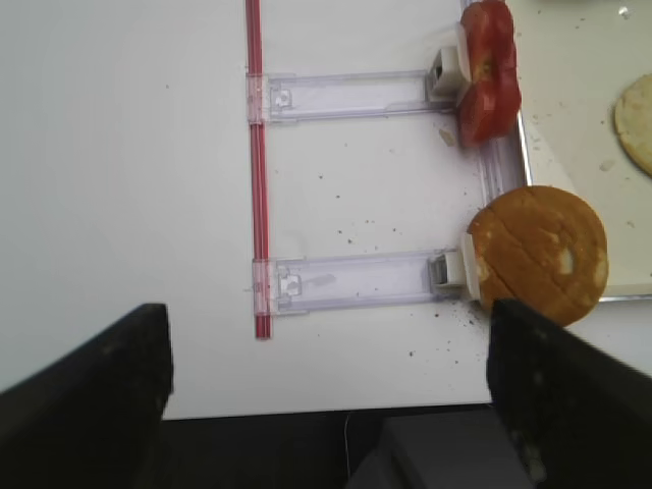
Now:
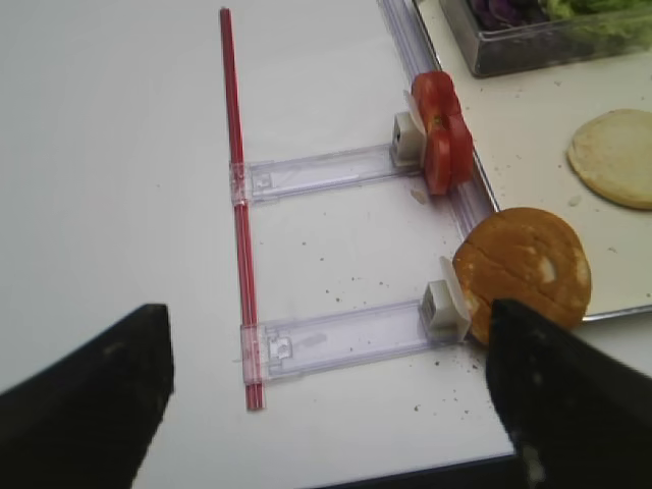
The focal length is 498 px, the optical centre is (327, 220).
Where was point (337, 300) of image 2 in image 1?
[349, 241]
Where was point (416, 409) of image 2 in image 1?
[410, 354]
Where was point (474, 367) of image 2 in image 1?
[470, 322]
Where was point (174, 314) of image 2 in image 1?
[187, 236]
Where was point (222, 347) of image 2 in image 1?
[234, 276]
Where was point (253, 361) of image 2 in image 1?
[263, 294]
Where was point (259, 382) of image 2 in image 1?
[268, 314]
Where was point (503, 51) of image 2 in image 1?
out of view
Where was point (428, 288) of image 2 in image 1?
[443, 255]
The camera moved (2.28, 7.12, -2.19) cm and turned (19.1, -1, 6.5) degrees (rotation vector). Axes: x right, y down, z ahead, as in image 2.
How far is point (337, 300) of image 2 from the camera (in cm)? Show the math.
In image 1: (349, 241)
Lens distortion: small
Corrected for the turn = (349, 241) rotated by (-19.1, 1, -6.5) degrees = (372, 413)
Shift in y = 413 − 300 = 113 px
Pixels from centre = 413 − 220 = 193 px
Depth = (focal length × move down − pixels from centre × move ahead) ÷ shift = (498 × 7.12 − 193 × (-2.19)) ÷ 113 = (3545.76 − (-422.67)) ÷ 113 = 3968.43 ÷ 113 = 35.1 cm
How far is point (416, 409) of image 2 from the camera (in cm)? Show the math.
In image 1: (410, 354)
Lens distortion: small
Corrected for the turn = (410, 354) rotated by (-19.1, 1, -6.5) degrees = (461, 545)
Shift in y = 545 − 409 = 136 px
Pixels from centre = 545 − 220 = 325 px
Depth = (focal length × move down − pixels from centre × move ahead) ÷ shift = (498 × 7.12 − 325 × (-2.19)) ÷ 136 = (3545.76 − (-711.75)) ÷ 136 = 4257.51 ÷ 136 = 31.3 cm
